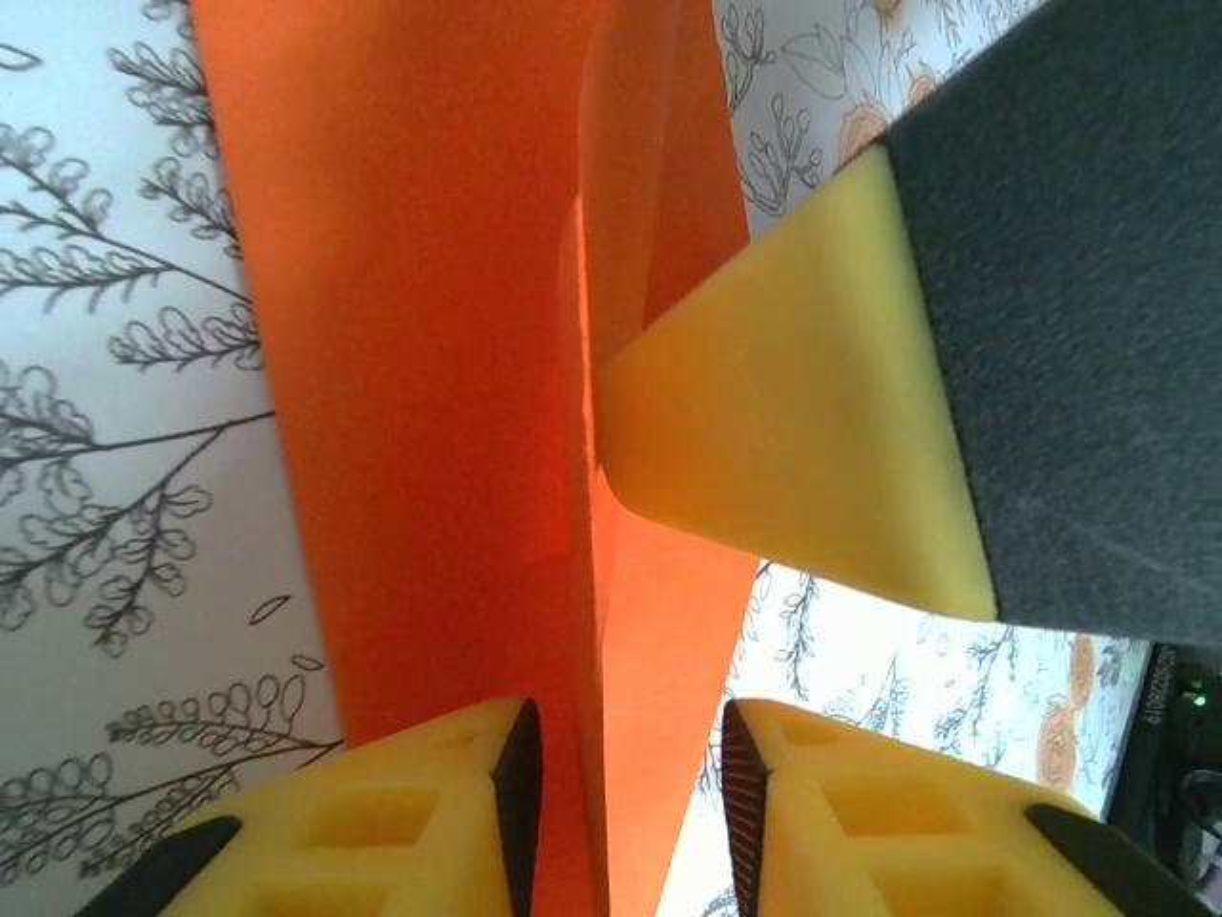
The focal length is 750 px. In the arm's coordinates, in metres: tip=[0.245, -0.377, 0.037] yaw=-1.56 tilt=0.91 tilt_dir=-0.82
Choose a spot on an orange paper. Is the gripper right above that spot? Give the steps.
Orange paper: pixel (434, 161)
Spot straight below the gripper: (541, 708)
Offset right in the picture: about -0.019 m
Offset up in the picture: about 0.076 m
Picture right, in the arm's axes = (cos(yaw), sin(yaw)) = (cos(-1.56), sin(-1.56)) = (0.011, -1.000)
Picture up, in the arm's axes = (-sin(yaw), cos(yaw)) = (1.000, 0.011)
Move = offset right * picture right + offset up * picture up = -0.019 * (0.011, -1.000) + 0.076 * (1.000, 0.011) = (0.076, 0.020) m
New position = tip + move = (0.245, -0.377) + (0.076, 0.020) = (0.321, -0.357) m
Length of the move = sqrt(0.076^2 + 0.020^2) = 0.079 m
Lined up (within 0.02 m)? 0.079 >= 0.02, so no
